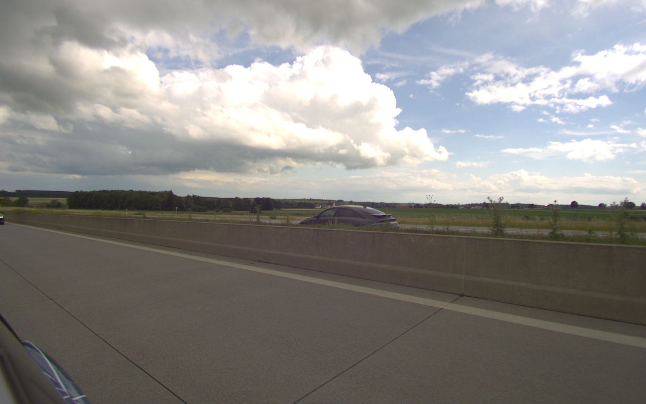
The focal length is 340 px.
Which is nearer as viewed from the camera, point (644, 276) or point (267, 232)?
point (644, 276)

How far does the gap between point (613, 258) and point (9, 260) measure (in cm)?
1362

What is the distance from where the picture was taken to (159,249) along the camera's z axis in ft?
38.2

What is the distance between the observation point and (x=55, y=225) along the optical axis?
76.3 ft

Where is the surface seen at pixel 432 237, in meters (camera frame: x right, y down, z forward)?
(1.97, 0.62, 5.77)

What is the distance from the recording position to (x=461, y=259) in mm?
5364

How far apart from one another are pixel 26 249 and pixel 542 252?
598 inches

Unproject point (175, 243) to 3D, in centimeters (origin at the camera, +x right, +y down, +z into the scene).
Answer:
(-495, 143, 1165)

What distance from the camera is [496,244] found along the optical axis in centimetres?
512

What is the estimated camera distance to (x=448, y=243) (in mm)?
5575

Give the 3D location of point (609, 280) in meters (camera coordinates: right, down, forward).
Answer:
(3.67, 0.98, 4.23)

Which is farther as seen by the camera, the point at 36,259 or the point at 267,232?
the point at 36,259

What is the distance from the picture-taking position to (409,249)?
236 inches

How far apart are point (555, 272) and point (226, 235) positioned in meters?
7.87

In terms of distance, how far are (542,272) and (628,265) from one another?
0.91m

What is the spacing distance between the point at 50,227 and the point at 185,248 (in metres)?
19.3

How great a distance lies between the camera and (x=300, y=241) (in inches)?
308

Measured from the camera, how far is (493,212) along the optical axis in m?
6.85

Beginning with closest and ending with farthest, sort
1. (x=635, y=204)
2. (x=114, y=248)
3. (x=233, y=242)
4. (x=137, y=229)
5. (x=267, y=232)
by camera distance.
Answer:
(x=635, y=204) → (x=267, y=232) → (x=233, y=242) → (x=114, y=248) → (x=137, y=229)

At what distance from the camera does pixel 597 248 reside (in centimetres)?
435

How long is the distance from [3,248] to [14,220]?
95.9 ft

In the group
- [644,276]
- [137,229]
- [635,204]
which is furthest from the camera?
[137,229]

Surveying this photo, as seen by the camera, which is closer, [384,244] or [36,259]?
[384,244]
